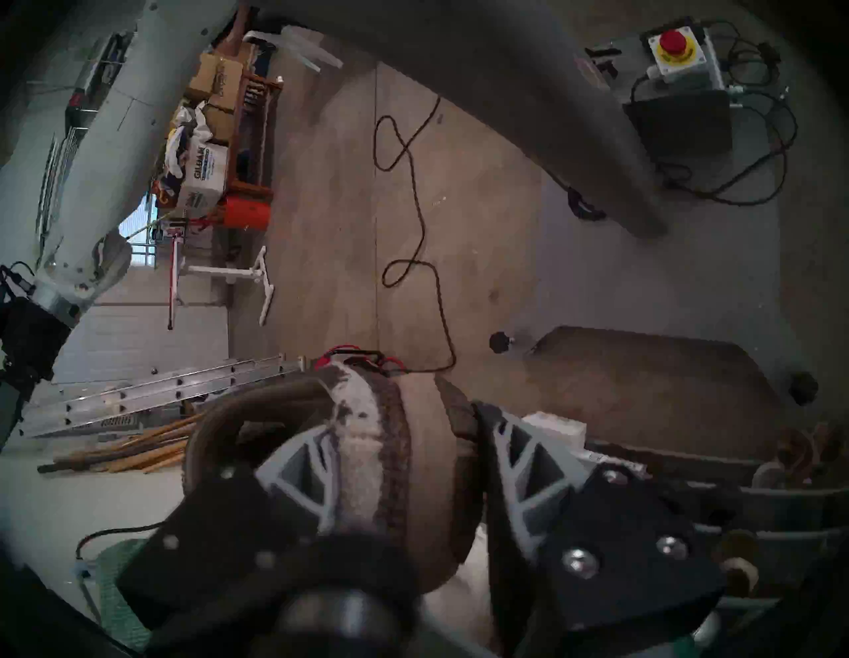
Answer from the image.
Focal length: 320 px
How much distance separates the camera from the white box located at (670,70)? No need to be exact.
about 35cm
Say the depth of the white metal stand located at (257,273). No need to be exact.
about 266cm
